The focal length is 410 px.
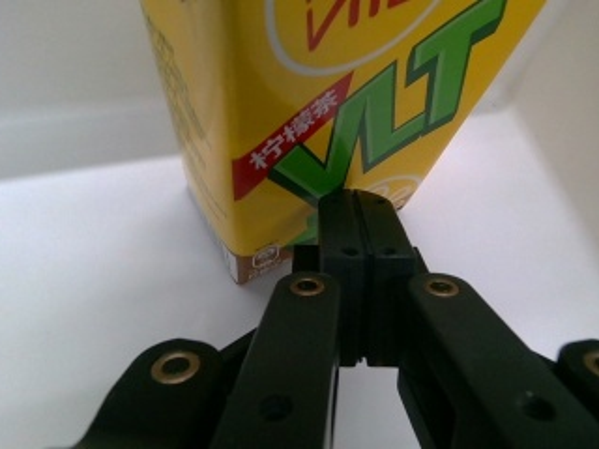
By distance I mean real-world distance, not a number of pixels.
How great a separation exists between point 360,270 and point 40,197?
11.3 cm

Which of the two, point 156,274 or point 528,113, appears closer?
point 156,274

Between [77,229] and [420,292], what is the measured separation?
0.364ft

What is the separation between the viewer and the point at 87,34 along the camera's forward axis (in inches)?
4.95

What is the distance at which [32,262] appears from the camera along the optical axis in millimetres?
127

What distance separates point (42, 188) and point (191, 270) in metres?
0.057

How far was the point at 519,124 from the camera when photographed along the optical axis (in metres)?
0.165

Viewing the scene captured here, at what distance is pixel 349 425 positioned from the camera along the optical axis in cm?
11.4

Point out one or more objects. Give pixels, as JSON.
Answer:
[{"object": "carton", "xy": [330, 113]}]

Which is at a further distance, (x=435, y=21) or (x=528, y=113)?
(x=528, y=113)

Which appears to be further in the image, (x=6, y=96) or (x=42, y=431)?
(x=6, y=96)

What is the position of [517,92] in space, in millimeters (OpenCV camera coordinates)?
(92, -56, 165)

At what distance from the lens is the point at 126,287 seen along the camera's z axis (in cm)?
12.6

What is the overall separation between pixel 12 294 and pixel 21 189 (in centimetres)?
3.5

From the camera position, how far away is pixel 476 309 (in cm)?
6.5

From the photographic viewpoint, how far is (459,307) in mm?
65

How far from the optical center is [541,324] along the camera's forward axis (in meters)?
0.131

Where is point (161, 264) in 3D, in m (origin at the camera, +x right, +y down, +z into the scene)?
(-0.043, 0.013, 0.130)
